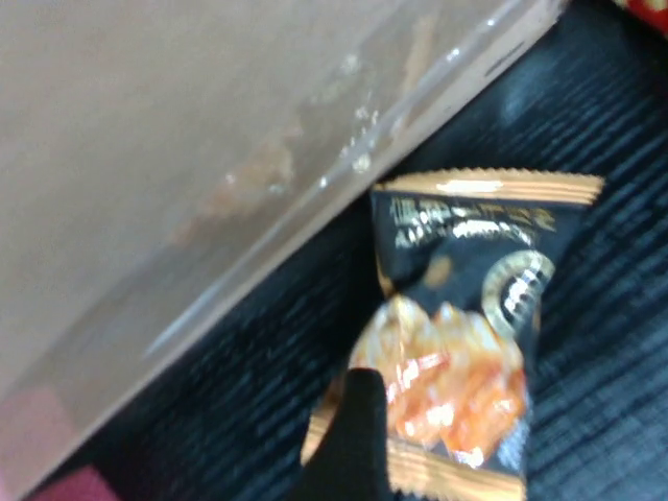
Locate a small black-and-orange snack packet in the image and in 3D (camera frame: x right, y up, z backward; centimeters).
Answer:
(459, 344), at (3.0, -2.0, -14.6)

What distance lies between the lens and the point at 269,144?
192mm

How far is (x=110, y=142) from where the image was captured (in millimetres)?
203

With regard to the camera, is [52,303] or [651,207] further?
[52,303]

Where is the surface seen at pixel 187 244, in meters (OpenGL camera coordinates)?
(-0.044, 0.004, -0.197)

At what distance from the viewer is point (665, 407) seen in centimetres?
15.5

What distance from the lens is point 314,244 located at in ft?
0.600

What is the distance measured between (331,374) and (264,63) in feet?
0.313

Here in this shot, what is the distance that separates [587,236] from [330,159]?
74 mm

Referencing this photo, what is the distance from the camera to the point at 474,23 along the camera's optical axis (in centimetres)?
17.5

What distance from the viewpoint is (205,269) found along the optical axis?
194 millimetres

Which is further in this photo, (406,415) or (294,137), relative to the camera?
(294,137)

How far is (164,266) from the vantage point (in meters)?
0.198

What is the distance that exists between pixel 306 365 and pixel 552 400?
0.066 meters

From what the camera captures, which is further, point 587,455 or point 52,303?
point 52,303

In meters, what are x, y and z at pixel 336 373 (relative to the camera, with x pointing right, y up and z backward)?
(0.002, -0.032, -0.177)

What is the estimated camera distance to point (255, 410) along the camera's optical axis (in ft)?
0.598

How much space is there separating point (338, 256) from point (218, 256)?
0.039 m
